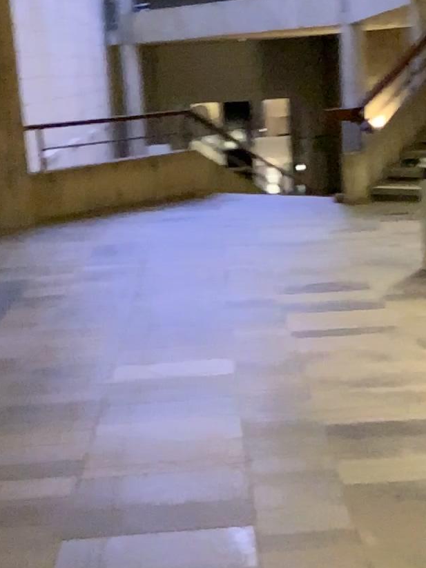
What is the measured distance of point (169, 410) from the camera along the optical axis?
14.7 feet

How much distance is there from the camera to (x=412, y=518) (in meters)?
3.27

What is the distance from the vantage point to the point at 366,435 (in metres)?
4.03

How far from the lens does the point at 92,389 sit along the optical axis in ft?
15.7
